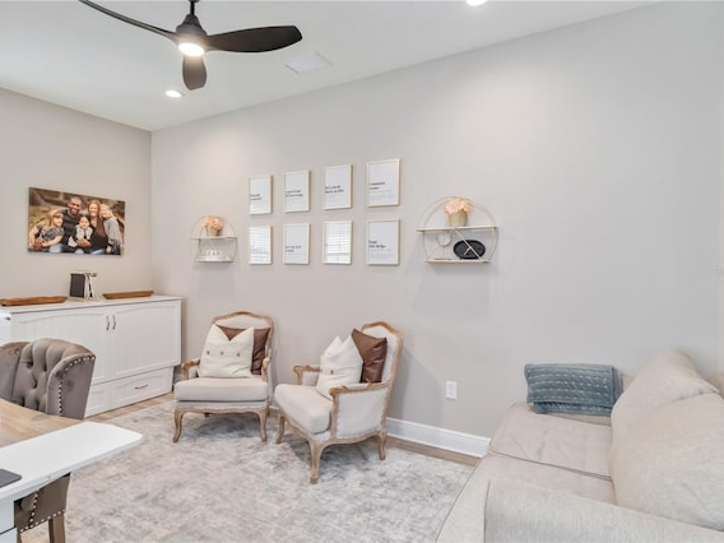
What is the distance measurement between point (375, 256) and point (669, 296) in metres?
1.93

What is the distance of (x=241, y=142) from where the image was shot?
4.14 metres

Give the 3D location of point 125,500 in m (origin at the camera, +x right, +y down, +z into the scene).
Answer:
(-1.35, 1.30, 2.36)

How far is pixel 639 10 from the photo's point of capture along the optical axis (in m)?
2.52

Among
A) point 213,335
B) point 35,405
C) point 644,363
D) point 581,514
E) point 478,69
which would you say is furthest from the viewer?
point 213,335

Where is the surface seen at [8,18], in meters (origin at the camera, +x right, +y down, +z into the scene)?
(-2.20, -1.57, 2.56)

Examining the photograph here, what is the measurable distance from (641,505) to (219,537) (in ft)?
6.07

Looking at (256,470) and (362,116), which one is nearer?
(256,470)

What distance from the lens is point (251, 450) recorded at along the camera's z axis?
3024 mm

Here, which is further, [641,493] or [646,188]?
[646,188]

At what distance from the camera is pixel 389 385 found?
2.93 m

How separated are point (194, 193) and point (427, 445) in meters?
3.41

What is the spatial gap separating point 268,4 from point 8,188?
2.94 meters

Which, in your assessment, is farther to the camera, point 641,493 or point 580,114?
point 580,114

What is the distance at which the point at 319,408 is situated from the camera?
108 inches

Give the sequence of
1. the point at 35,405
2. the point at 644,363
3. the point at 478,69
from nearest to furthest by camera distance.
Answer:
1. the point at 35,405
2. the point at 644,363
3. the point at 478,69

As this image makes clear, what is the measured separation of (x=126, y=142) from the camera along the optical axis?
4558 mm

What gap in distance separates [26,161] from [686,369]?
5.09 m

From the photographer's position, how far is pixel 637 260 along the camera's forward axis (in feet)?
8.35

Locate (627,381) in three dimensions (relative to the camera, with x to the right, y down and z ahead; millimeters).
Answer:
(1541, 640, 2466)

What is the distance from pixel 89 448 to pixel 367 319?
7.52ft

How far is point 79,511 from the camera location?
223 centimetres

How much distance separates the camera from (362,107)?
11.3 feet
